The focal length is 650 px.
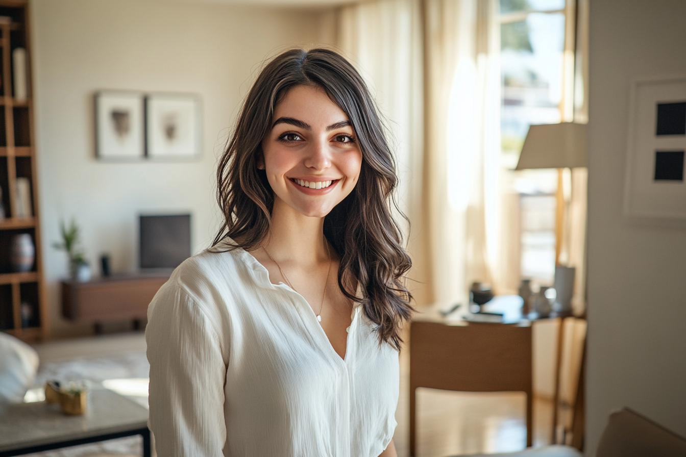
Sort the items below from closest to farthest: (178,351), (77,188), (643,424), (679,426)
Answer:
(178,351) → (643,424) → (679,426) → (77,188)

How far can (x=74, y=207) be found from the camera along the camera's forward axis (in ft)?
18.5

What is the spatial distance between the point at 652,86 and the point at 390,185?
1.53 meters

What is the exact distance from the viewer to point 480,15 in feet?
14.6

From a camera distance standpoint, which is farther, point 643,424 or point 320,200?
point 643,424

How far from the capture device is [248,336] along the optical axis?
3.72 feet

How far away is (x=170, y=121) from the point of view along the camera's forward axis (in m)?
6.02

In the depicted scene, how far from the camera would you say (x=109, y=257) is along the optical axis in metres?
5.71

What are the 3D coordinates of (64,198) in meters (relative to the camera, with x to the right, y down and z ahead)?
(-2.41, -0.26, 5.59)

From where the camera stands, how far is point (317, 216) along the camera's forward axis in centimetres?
123

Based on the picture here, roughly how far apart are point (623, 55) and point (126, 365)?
393cm

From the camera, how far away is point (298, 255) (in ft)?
4.39

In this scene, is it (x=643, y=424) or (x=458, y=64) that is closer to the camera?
(x=643, y=424)

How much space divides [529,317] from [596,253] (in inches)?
21.3

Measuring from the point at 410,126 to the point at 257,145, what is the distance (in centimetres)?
408

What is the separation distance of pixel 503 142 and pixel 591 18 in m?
1.90

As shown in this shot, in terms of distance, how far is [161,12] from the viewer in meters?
5.90

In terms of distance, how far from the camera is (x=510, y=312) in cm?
318

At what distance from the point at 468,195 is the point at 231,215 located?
3448 mm

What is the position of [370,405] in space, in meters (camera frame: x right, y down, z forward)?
(0.05, 0.35, 1.27)

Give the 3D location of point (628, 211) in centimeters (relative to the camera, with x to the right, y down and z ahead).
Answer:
(112, -7, 254)

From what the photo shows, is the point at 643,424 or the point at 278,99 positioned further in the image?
the point at 643,424

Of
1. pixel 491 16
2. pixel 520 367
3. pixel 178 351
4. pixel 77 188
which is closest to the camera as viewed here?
pixel 178 351
